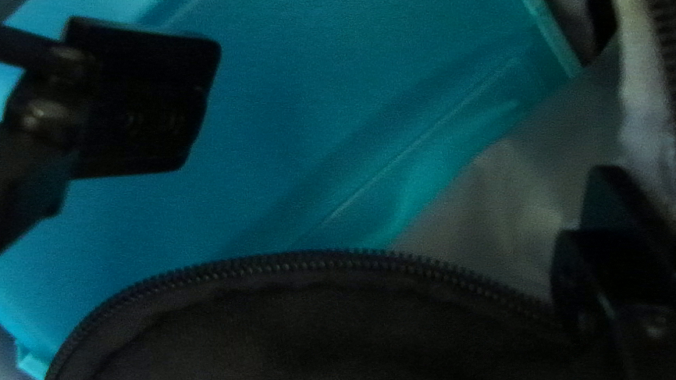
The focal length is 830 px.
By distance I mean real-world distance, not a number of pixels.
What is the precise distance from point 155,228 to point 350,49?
0.257 ft

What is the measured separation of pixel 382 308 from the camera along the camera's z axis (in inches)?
6.14

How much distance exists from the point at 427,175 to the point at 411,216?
1.3 centimetres

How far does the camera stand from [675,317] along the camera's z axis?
0.115 metres

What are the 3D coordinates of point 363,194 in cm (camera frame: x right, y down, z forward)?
(0.8, 0.2, 25.4)

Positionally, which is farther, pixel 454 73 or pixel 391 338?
pixel 454 73

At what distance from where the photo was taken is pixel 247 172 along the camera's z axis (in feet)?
0.807

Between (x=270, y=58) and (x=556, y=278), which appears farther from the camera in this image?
(x=270, y=58)

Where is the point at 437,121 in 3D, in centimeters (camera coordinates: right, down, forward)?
(3.0, -2.1, 25.3)

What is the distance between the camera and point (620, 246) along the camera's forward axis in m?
0.139

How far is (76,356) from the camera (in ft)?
0.554

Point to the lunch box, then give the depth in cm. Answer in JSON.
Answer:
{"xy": [319, 76], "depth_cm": 24.1}

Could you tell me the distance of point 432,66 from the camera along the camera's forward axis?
248 mm

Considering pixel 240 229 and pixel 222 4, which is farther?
pixel 240 229

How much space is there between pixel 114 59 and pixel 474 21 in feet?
0.422

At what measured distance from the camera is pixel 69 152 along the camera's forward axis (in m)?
0.118

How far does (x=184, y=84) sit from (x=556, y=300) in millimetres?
86

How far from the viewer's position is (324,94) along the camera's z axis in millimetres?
243
